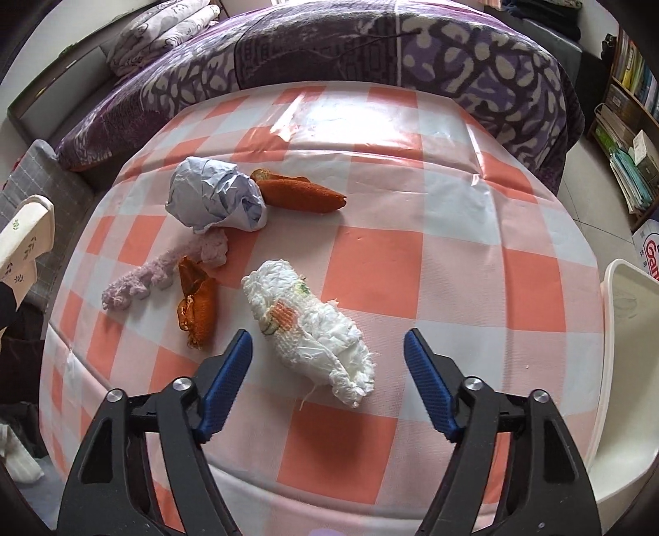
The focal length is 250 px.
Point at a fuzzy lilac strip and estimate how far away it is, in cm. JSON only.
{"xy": [165, 267], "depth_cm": 17.0}
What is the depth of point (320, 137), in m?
0.203
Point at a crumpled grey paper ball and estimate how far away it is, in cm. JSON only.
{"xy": [215, 197], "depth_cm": 14.5}
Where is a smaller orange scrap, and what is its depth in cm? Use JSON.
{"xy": [197, 304], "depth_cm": 14.3}
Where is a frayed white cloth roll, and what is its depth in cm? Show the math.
Location: (309, 325)
Opposite edges: (281, 359), (337, 308)
Apparent size = sqrt((337 - 281)^2 + (359 - 308)^2) = 76 px
Real size ≈ 3.7 cm
Distance = focal length * real size / apparent size = 250 * 3.7 / 76 = 12.2 cm
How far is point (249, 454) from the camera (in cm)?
11.4
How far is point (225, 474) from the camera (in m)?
0.108
